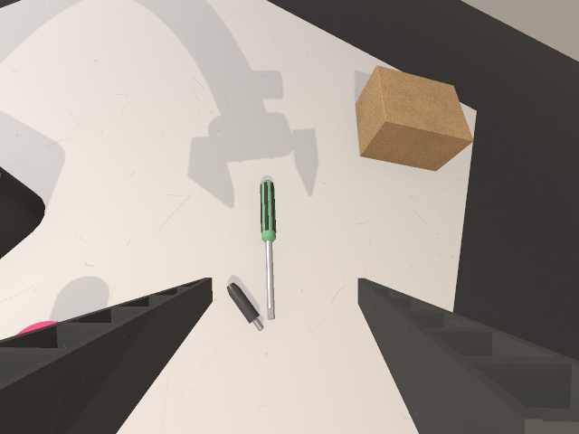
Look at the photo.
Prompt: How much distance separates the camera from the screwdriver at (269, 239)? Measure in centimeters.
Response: Its depth is about 25.8 centimeters.

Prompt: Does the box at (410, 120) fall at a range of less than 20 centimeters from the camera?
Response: Nope.

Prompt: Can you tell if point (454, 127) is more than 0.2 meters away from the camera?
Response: Yep.

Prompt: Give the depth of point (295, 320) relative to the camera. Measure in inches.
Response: Close to 9.5 inches.

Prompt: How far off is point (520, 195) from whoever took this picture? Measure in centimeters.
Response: Close to 176.6 centimeters.

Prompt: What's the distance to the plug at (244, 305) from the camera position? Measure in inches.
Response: 8.9 inches.

